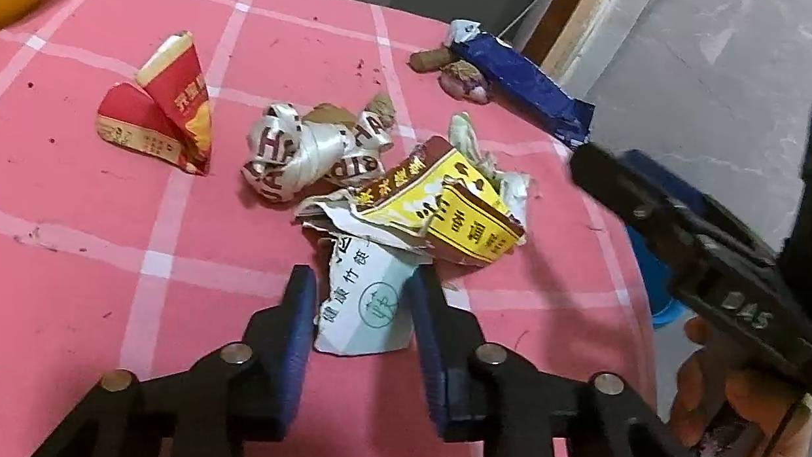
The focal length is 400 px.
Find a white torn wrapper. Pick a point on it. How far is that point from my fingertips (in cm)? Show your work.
Where the fingertips would meet: at (358, 280), depth ≈ 13.1 cm
White torn wrapper: at (364, 304), depth ≈ 11.5 cm
Ahead = object depth - fingertip depth = 11.5 - 13.1 = -1.6 cm
Right of the fingertips ≈ 0.2 cm
Down from the fingertips ≈ 0.3 cm
Distance = √(ahead² + right² + down²) = √((-1.6)² + 0.2² + 0.3²) = 1.6 cm
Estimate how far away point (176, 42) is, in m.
0.125
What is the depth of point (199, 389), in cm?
6.5
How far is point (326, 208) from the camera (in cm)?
12.9
